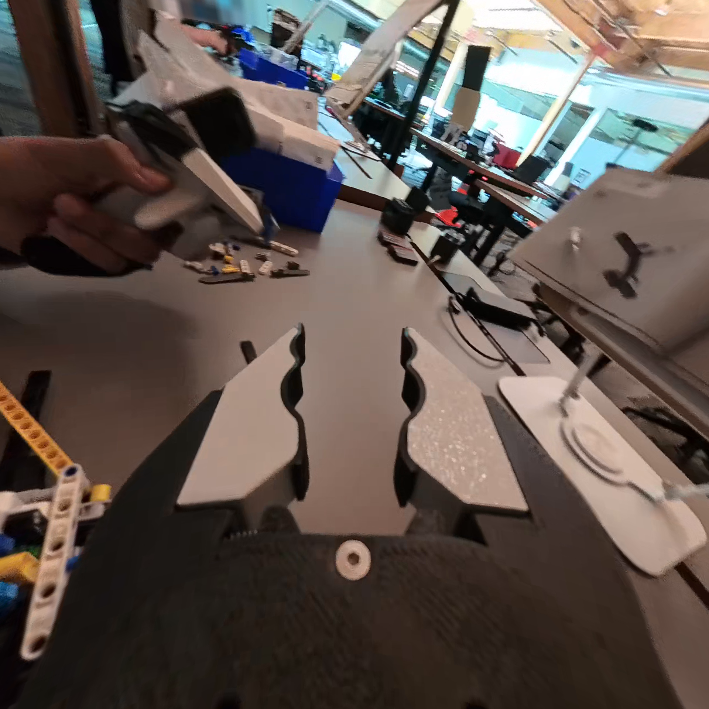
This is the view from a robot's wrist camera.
Comparing the point at (577,251) with the point at (627,50), the nearer to the camera is the point at (577,251).
The point at (502,304) is at a depth of 54.6cm.
From the viewpoint of this photo, the point at (311,268) is 44.0cm away.
In this photo, of the point at (114,606) and the point at (290,393), the one closer to the camera is the point at (114,606).
The depth of the point at (316,296) is 39.4cm.
